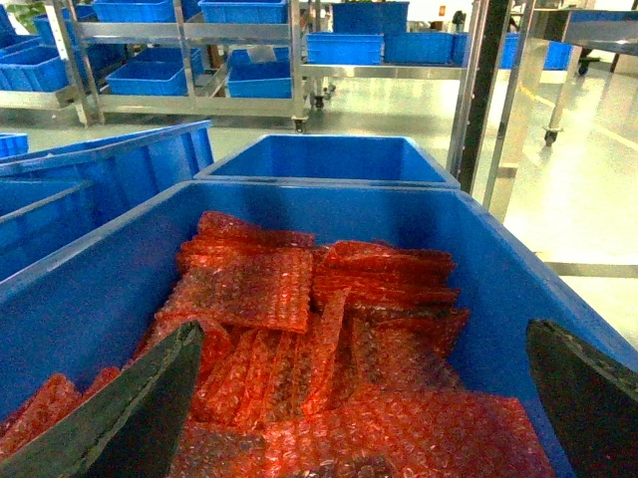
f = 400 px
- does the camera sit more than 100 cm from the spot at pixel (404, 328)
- no
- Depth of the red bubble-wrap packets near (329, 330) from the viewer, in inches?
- approximately 13.1 in
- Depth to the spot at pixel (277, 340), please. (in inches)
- approximately 13.5 in
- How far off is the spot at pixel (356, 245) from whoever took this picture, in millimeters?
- approximately 415 mm
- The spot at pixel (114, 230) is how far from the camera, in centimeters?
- approximately 33.2 cm
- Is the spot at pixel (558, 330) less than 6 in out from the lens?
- yes
